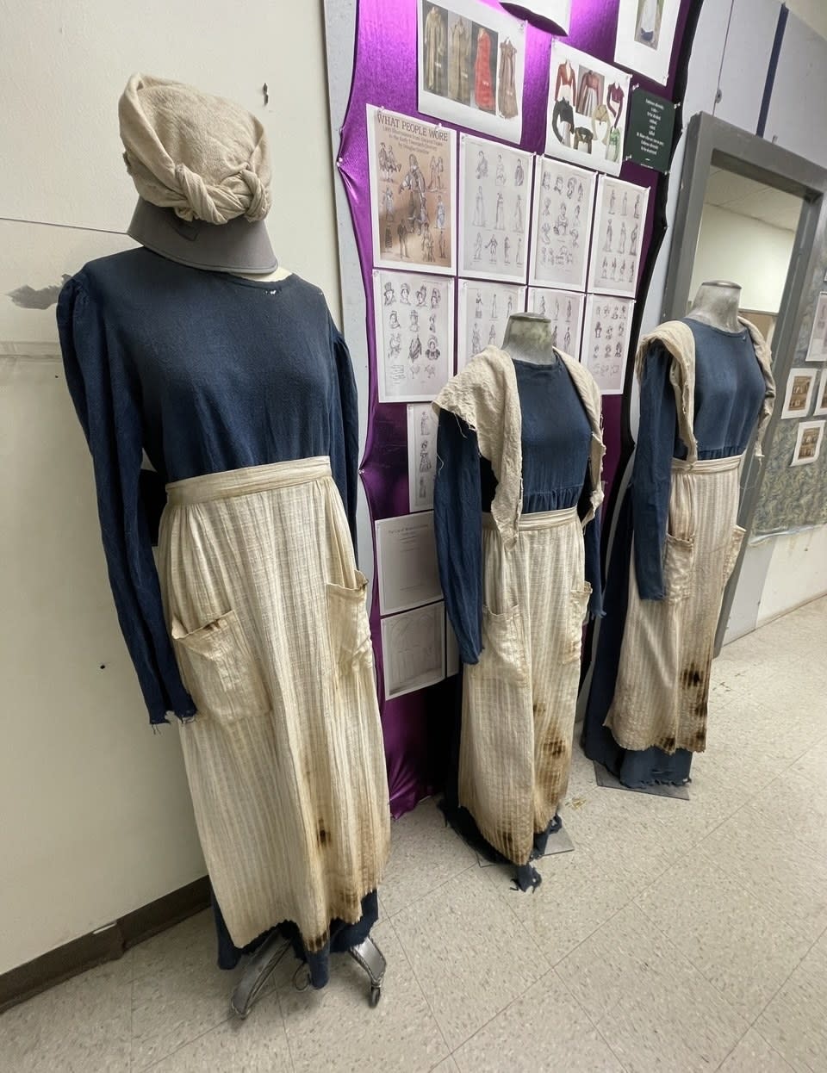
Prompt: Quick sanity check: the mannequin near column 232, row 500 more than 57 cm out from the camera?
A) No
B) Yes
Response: B

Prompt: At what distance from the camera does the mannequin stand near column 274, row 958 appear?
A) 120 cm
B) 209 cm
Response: A

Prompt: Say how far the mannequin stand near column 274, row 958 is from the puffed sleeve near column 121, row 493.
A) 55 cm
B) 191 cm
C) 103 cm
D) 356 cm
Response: C

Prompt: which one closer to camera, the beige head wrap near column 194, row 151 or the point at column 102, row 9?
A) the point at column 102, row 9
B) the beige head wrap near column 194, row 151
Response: B

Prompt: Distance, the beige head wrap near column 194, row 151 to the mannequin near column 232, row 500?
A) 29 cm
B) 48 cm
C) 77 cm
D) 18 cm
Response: B

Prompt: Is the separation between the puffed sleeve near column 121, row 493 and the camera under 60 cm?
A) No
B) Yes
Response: A

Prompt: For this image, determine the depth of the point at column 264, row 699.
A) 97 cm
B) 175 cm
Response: A

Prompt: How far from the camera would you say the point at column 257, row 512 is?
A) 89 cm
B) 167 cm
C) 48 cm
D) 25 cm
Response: A

